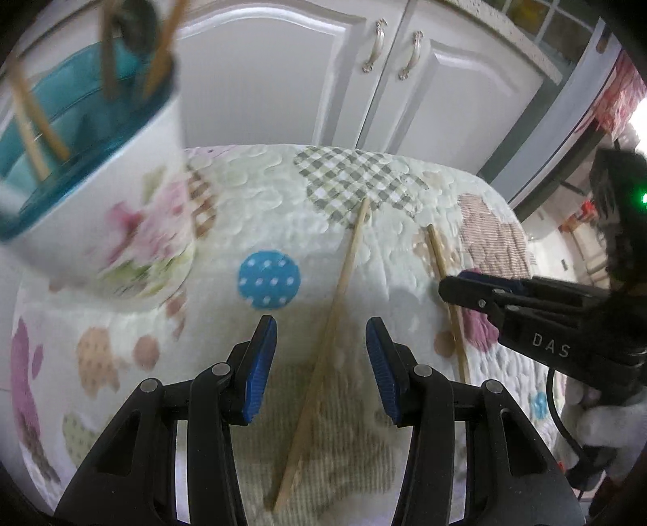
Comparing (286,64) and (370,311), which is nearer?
(370,311)

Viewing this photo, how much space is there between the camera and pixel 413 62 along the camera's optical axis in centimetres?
30.4

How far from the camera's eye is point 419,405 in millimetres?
65

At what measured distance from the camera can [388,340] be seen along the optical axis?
3.85 inches

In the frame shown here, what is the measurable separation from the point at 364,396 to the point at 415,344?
0.051m

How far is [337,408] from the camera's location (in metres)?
0.130

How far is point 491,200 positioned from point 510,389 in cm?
22.3

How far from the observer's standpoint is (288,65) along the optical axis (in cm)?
29.8

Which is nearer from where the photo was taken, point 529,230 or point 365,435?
point 365,435

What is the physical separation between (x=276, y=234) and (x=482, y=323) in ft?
0.600

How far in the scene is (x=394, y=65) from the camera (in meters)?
0.317

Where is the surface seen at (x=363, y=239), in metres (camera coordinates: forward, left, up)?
(0.188, -0.033, 0.019)

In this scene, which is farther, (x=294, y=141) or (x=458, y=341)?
(x=294, y=141)

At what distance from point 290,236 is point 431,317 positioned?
119mm

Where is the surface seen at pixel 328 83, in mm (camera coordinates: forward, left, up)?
(343, -14, 306)

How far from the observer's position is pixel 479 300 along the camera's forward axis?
0.420ft

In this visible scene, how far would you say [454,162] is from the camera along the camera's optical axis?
23.13 inches
